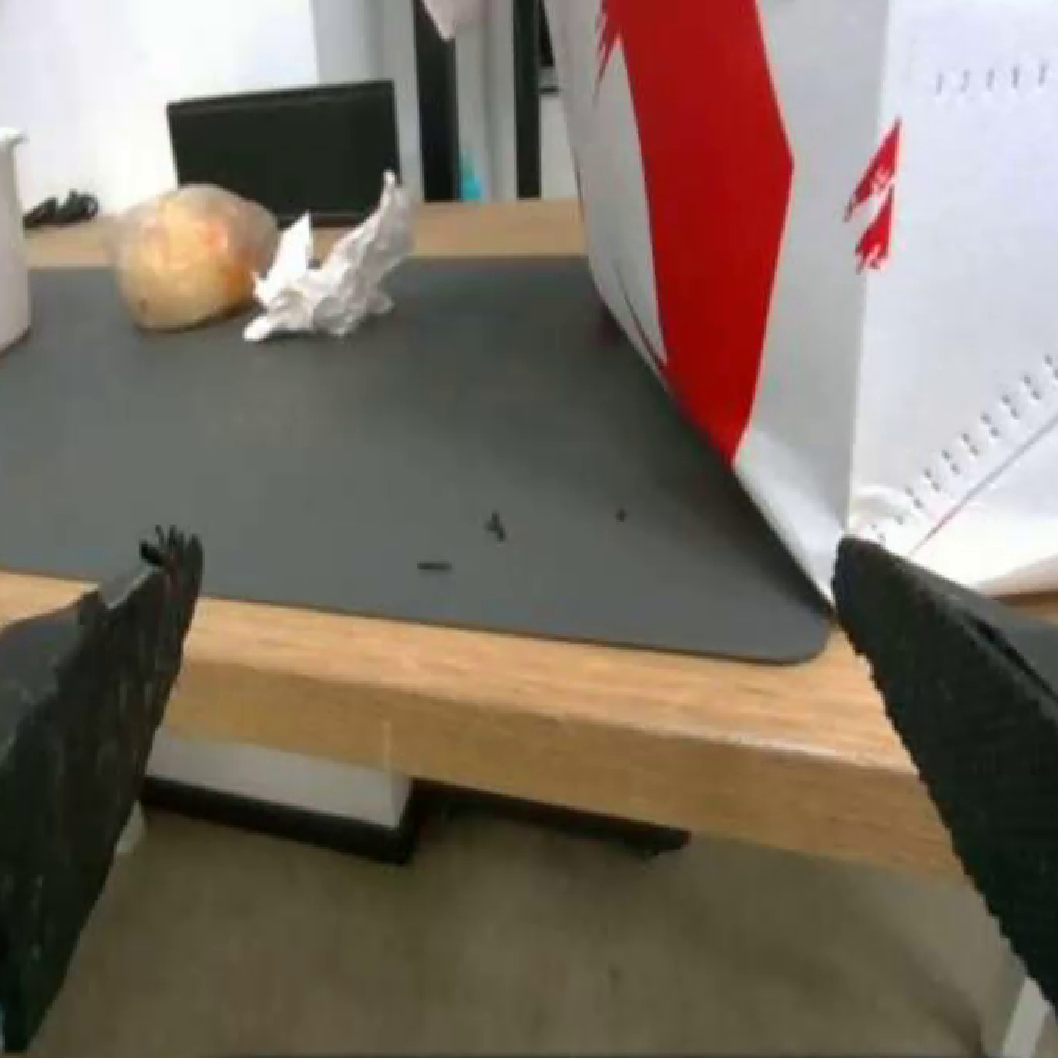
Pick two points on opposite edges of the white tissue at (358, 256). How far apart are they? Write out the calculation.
Real size ≈ 8.8 cm
Endpoints: (262, 306), (411, 230)
Apparent size = sqrt((411 - 262)^2 + (306 - 230)^2) = 167 px
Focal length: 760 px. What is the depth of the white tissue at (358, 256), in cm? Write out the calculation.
Distance from the camera = focal length * real size / apparent size = 760 * 8.8 / 167 = 40.0 cm
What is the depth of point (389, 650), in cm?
20.3
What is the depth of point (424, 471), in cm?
28.4
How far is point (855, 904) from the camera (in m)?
1.085
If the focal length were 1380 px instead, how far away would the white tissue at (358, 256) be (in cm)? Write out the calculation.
Distance from the camera = focal length * real size / apparent size = 1380 * 8.8 / 167 = 72.7 cm
